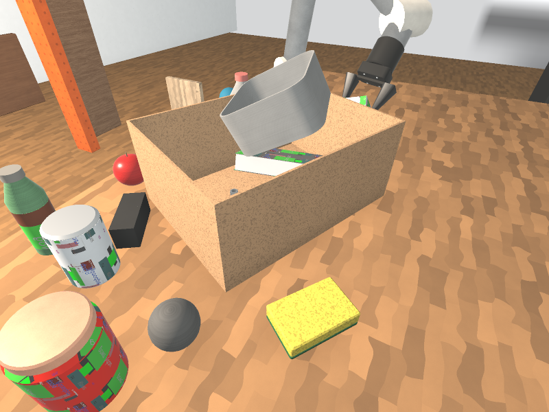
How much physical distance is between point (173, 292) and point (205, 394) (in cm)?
15.7

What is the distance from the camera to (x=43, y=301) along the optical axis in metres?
0.315

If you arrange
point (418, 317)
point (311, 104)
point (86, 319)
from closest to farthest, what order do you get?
point (86, 319)
point (418, 317)
point (311, 104)

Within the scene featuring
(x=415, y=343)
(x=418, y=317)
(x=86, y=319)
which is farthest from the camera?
(x=418, y=317)

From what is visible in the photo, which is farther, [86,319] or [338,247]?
[338,247]

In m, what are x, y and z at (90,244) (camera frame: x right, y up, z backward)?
(-0.255, -0.053, -0.431)

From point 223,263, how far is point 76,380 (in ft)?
0.654

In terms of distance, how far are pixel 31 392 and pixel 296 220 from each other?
365mm

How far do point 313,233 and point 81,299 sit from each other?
363mm

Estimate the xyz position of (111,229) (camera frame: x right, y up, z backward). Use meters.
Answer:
(-0.268, -0.039, -0.511)

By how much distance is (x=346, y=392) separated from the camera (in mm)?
367

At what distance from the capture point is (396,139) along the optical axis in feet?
1.900

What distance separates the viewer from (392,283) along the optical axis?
0.490 metres

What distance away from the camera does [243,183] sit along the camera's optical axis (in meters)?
0.693

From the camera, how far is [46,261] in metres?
0.514

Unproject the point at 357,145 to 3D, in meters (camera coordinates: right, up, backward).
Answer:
(0.133, 0.098, -0.501)

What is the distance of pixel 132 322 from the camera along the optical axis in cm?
43.2

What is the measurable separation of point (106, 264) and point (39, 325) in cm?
17.5

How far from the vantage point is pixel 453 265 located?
0.522 meters

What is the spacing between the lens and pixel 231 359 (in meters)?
0.394

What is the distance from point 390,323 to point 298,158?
0.334 meters
